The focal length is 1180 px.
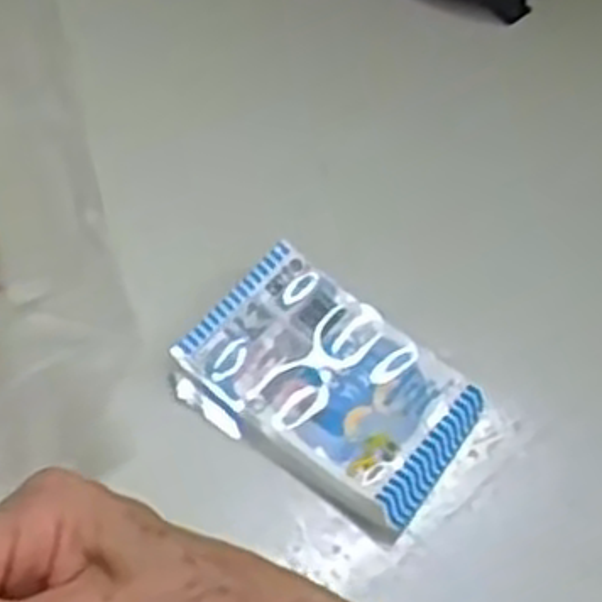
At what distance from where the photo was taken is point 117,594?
317mm

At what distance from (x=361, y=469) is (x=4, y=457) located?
13.3 cm

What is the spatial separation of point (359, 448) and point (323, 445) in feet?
0.045

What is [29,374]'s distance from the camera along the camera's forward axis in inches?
16.68

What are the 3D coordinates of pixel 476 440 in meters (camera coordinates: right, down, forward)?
(0.069, 0.055, 0.468)

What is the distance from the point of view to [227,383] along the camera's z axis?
469mm

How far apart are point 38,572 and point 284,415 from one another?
6.15 inches

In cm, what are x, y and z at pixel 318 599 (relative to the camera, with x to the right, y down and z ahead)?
(0.5, 8.6, 34.1)

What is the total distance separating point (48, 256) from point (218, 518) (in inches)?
4.74

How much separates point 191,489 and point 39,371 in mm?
77

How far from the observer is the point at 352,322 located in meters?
0.486

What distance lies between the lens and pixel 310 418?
45.8 cm

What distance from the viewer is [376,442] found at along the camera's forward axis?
0.457 m

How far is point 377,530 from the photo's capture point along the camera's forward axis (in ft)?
1.461

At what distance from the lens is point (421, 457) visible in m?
0.454

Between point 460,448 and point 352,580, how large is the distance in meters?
0.069

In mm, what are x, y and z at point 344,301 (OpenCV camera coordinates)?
(18, 0, 486)

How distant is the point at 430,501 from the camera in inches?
17.95
